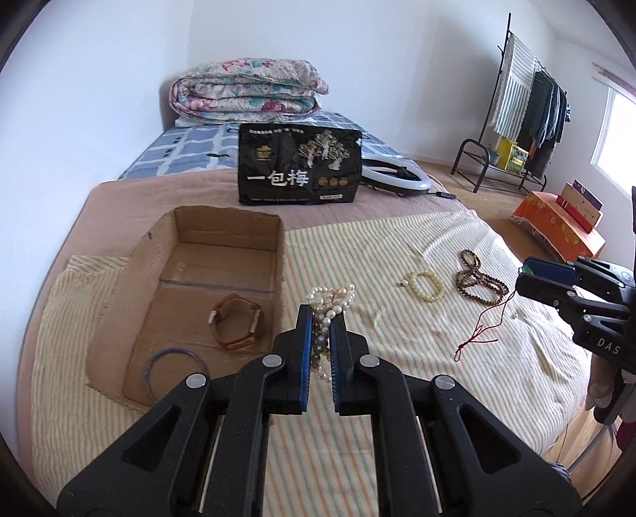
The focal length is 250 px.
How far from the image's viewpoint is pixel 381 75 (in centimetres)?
138.5

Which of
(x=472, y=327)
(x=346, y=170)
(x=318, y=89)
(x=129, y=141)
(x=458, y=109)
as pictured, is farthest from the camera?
(x=458, y=109)

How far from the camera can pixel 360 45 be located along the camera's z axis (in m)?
1.20

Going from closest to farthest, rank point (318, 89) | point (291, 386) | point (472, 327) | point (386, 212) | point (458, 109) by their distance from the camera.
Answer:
point (291, 386), point (472, 327), point (386, 212), point (318, 89), point (458, 109)

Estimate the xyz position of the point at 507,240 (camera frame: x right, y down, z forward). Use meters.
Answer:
(1.166, -0.067, 1.189)

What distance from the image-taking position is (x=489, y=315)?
1.018ft

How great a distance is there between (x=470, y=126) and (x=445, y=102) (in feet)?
1.40

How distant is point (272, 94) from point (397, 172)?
2.373 feet

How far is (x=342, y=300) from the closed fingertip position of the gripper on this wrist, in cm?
1.5

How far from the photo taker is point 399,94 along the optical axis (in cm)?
151.2

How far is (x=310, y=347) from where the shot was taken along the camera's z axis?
9.2 centimetres

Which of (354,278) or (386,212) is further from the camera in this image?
(386,212)

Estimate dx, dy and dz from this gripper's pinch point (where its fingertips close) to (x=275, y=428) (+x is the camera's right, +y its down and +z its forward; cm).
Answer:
(-4.0, 12.8, 4.9)

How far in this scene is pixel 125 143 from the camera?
54.2 centimetres

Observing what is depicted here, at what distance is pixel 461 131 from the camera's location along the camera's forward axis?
182.7 centimetres

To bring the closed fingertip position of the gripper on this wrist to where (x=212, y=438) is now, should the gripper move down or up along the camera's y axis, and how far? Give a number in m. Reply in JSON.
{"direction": "down", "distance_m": 0.024}

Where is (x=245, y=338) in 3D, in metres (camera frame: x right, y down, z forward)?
(-0.072, 0.086, 0.224)

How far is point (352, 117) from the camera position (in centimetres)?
158.6

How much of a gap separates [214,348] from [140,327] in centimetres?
9.7

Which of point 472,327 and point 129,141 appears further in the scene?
point 129,141

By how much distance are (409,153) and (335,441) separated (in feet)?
7.05

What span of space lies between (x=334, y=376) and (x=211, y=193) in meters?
0.47

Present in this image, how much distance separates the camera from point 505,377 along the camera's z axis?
0.747ft

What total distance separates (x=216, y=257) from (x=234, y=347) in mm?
140

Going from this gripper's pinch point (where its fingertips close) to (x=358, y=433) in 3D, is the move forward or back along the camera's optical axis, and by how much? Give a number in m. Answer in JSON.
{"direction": "forward", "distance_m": 0.052}

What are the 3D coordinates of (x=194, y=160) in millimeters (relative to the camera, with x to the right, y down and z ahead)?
(-353, -257, 601)

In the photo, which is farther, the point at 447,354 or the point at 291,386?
the point at 447,354
